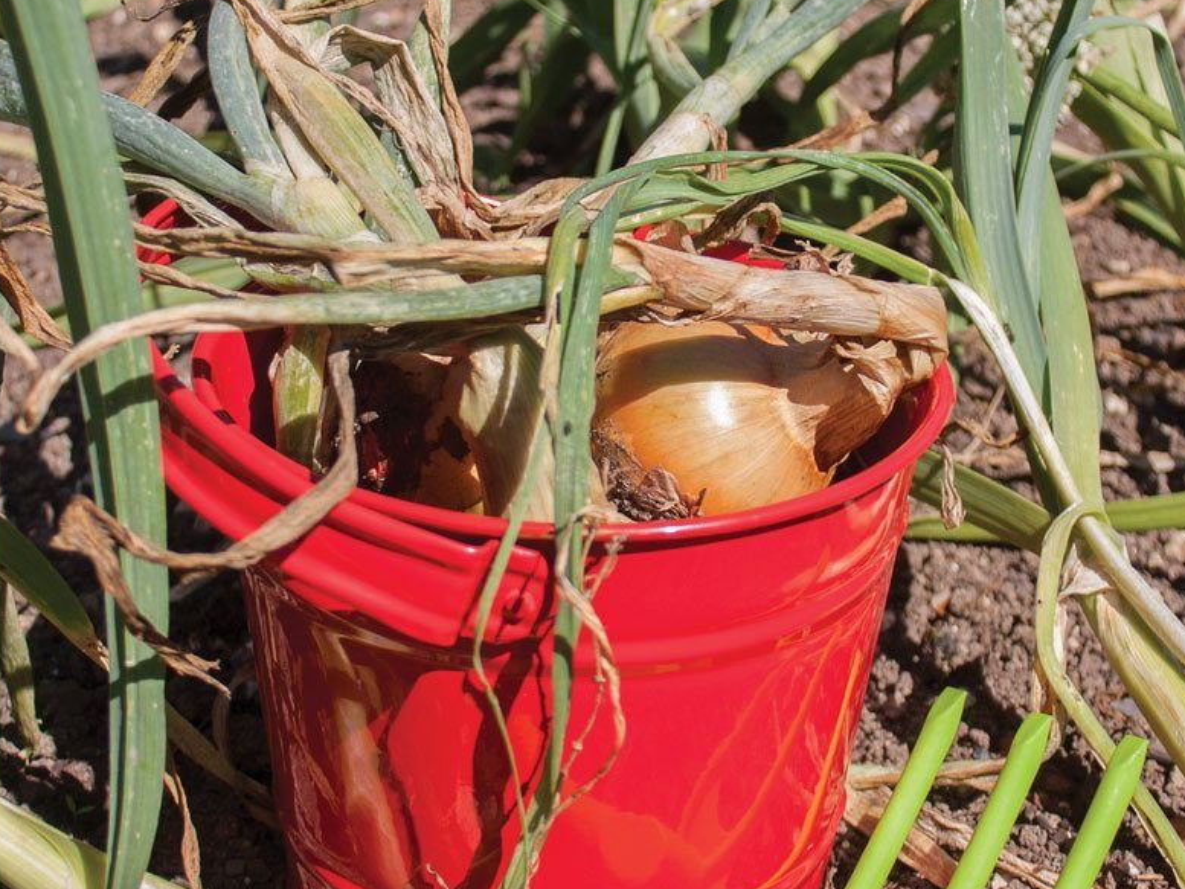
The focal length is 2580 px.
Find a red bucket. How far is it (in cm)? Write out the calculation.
Location: (436, 754)
Edge pixels: (168, 479), (827, 839)
Size in the image = √((827 - 168)² + (839 - 479)²) = 751 px
Real size ≈ 16.5 cm
Depth = focal length × real size / size in the image = 2580 × 16.5 / 751 = 56.7 cm
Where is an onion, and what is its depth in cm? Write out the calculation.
Location: (731, 415)
Edge pixels: (594, 433), (905, 385)
Size in the image = √((905 - 594)² + (433 - 385)²) = 315 px
Real size ≈ 6.8 cm
Depth = focal length × real size / size in the image = 2580 × 6.8 / 315 = 55.7 cm
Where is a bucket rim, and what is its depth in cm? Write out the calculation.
Location: (485, 525)
Edge pixels: (168, 415), (912, 464)
Size in the image = √((912 - 168)² + (464 - 415)²) = 746 px
Real size ≈ 15.1 cm
Depth = focal length × real size / size in the image = 2580 × 15.1 / 746 = 52.2 cm
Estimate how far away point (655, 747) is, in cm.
55.7
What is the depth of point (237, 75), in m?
0.56
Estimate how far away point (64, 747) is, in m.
0.69
